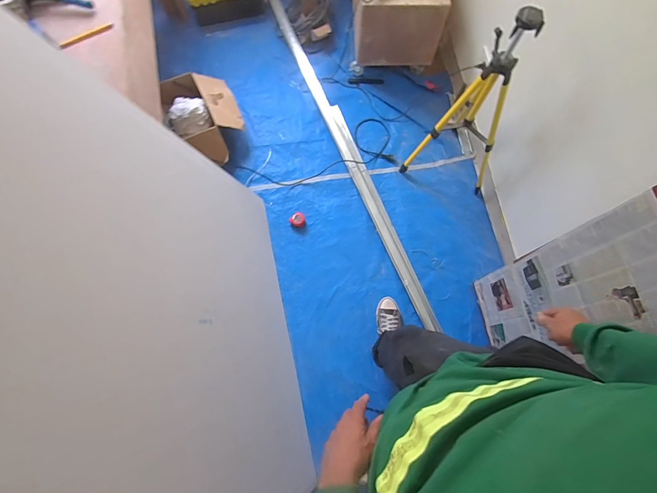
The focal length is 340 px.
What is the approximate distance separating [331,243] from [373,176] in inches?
15.72

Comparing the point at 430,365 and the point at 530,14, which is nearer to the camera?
the point at 430,365

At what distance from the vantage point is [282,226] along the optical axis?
5.003 feet

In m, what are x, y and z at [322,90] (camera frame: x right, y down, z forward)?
(-0.031, -0.775, 1.669)

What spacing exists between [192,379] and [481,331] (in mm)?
1113

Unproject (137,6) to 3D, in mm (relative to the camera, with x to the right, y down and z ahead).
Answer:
(-632, -797, 1116)

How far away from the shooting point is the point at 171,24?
1.78 m

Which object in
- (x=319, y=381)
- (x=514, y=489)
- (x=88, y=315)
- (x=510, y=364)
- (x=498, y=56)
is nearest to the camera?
(x=514, y=489)

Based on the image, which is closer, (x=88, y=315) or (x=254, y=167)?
(x=88, y=315)

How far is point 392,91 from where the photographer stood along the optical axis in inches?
68.35

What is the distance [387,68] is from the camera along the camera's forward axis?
1.75 metres

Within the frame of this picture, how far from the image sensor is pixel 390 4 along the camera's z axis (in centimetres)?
140.4

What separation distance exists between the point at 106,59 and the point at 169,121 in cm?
61.0

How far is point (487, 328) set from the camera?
1.37 meters

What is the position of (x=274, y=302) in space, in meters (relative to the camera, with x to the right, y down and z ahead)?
(-0.222, 0.229, 1.375)

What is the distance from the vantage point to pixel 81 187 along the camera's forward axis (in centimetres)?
74.6

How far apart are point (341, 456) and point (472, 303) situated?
1.09 m

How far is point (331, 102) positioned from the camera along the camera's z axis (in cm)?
167.3

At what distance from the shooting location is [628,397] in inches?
9.13

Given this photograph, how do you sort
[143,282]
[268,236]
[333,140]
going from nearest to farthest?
[143,282] < [268,236] < [333,140]

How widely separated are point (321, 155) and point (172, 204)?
2.717 feet

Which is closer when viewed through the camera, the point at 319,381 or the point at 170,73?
the point at 319,381

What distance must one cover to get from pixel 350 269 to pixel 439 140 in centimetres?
79.9
